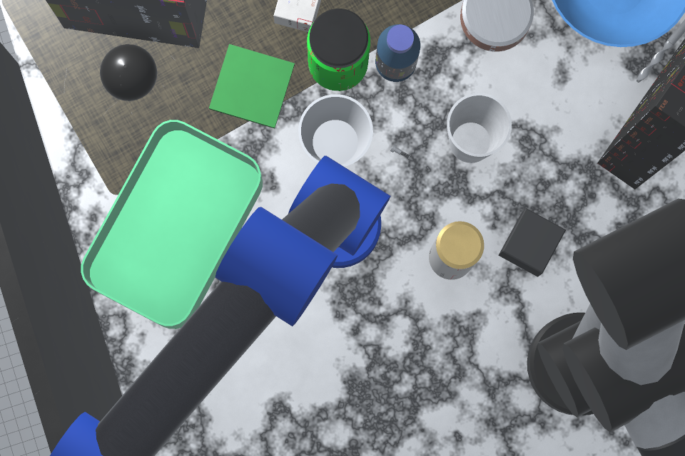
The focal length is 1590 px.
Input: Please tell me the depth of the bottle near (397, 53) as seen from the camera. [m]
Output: 1.80
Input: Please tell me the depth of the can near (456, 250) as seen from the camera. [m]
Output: 1.74
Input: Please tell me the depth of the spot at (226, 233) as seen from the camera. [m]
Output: 1.87
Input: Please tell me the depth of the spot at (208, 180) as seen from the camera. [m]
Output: 1.88
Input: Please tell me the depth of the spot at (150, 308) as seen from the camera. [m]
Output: 1.86
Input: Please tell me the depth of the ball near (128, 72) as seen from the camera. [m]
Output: 1.83
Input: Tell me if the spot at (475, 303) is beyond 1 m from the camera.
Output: Yes
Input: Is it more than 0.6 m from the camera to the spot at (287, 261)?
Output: Yes
